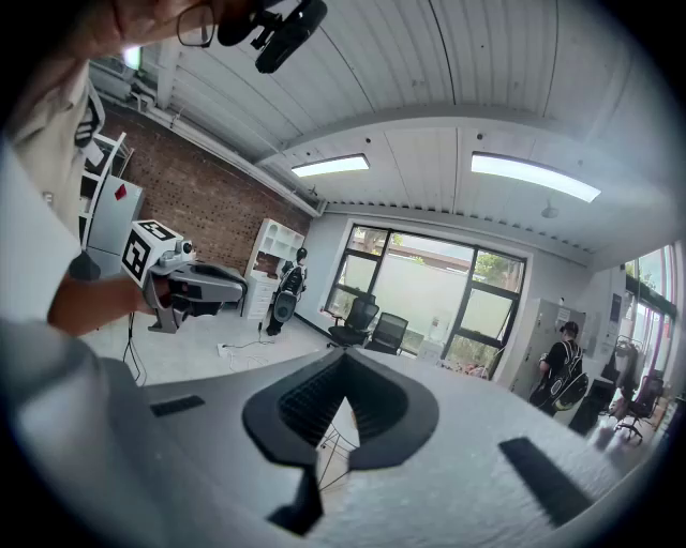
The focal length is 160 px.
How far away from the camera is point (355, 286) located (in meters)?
3.587

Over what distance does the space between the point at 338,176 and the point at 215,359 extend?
3.181 m

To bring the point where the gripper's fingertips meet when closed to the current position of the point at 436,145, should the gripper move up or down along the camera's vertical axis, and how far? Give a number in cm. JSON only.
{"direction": "up", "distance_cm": 134.1}

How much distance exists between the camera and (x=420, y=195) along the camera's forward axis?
7.591ft

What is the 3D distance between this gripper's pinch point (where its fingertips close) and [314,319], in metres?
3.698

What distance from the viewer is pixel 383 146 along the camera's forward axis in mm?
1623

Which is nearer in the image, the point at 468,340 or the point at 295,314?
the point at 468,340

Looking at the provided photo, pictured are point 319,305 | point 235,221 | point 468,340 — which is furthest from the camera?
point 319,305

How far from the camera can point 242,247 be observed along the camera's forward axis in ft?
9.754

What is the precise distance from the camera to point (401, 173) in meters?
2.008

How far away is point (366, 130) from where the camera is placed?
4.140ft

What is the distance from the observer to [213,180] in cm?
218.9

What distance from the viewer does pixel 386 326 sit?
2.580 metres

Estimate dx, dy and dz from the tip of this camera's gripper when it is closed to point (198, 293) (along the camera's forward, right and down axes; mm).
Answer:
(71, -194, -18)

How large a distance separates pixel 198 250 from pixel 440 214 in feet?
14.109

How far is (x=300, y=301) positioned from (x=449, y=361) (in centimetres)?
335.8

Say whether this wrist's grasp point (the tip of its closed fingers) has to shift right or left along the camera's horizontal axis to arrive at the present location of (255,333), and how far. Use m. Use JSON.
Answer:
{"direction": "left", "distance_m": 1.446}

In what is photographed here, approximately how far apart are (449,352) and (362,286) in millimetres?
2120

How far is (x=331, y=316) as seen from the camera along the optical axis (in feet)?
11.452

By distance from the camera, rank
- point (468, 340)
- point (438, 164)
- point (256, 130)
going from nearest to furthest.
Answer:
1. point (438, 164)
2. point (256, 130)
3. point (468, 340)

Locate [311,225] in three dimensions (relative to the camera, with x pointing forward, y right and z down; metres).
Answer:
(4.261, -0.913, -1.171)

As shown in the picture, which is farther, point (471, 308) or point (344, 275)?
point (344, 275)

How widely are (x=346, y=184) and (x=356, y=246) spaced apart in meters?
1.453

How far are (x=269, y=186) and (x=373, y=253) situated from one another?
265.5cm

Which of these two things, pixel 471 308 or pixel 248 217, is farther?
pixel 248 217

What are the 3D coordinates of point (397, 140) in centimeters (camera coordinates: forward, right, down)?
(147.2, 57.3, -141.1)

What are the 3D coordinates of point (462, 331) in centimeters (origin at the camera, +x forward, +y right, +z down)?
(230.0, 199.0, 107.0)
